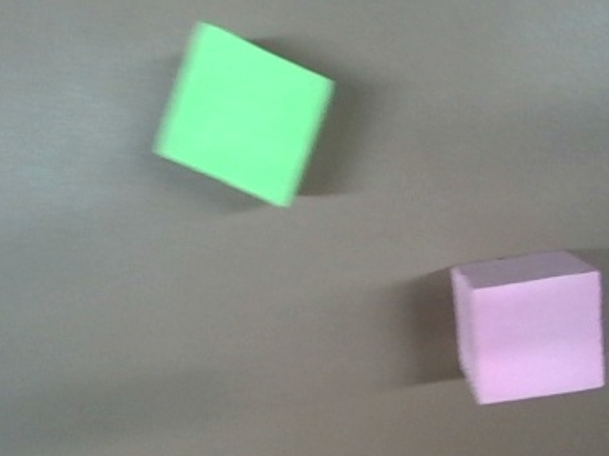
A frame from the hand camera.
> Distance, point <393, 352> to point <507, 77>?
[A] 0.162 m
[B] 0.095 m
[A]
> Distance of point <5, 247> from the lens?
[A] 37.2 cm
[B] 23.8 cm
[A]
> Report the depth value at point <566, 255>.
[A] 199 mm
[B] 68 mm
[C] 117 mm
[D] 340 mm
[D]
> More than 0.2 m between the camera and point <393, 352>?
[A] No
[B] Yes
[B]
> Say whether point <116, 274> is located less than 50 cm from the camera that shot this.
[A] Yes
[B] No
[A]
